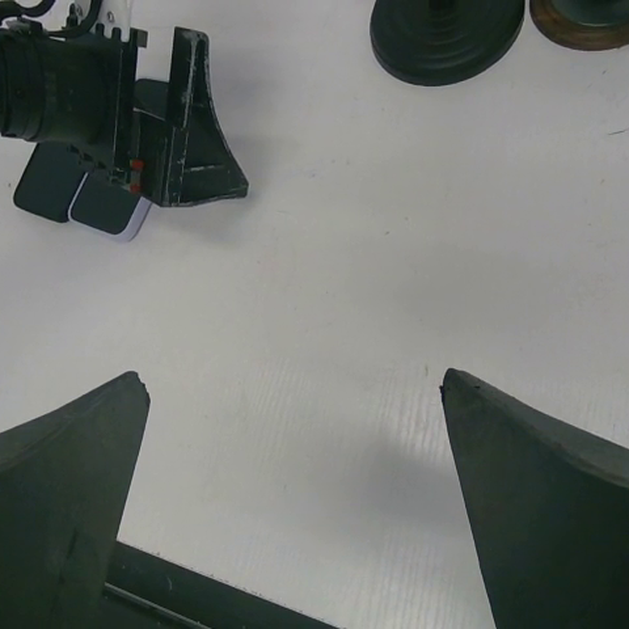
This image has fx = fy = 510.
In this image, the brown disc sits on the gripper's right.
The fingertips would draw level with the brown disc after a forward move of 0.290 m.
